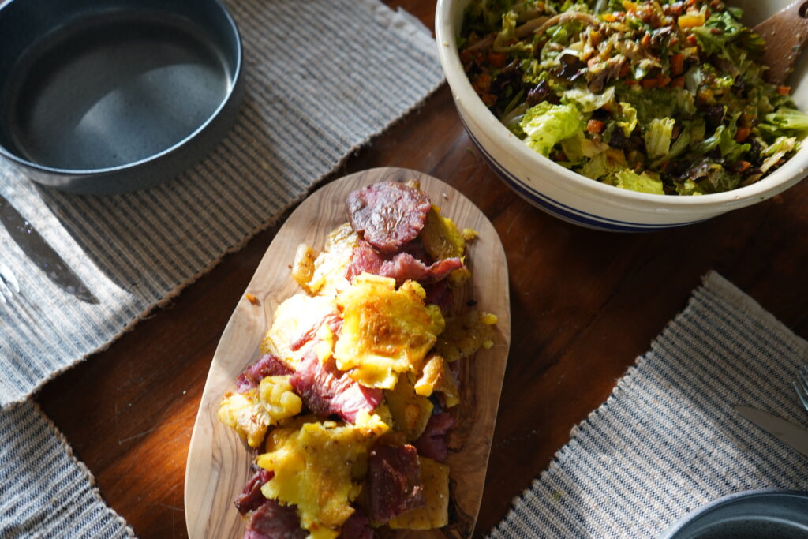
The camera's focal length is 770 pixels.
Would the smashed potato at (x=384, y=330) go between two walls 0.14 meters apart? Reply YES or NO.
YES.
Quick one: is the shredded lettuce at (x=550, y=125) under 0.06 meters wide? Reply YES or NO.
YES.
